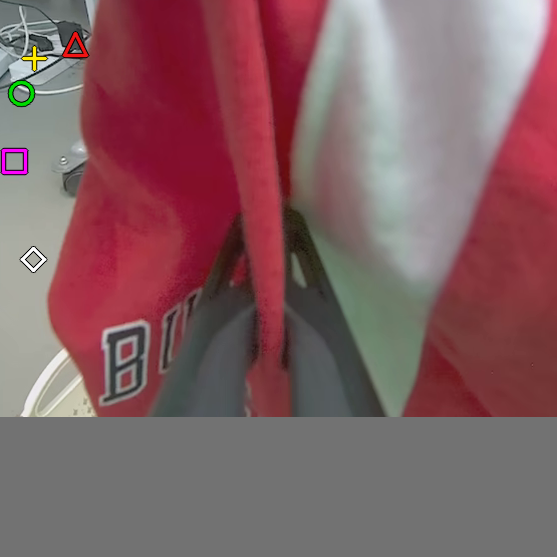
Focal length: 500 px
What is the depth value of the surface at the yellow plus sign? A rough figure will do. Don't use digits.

One thousand one hundred ninety-three millimetres.

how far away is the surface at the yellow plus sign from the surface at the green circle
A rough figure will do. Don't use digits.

One hundred forty-seven millimetres.

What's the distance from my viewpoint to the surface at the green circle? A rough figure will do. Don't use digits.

One thousand ninety-eight millimetres.

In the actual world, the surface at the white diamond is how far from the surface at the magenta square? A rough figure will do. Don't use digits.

Two hundred seventy-four millimetres.

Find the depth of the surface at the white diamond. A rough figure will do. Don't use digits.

Seven hundred twenty-eight millimetres.

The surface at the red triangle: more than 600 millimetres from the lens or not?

Yes.

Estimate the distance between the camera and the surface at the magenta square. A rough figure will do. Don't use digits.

Nine hundred five millimetres.

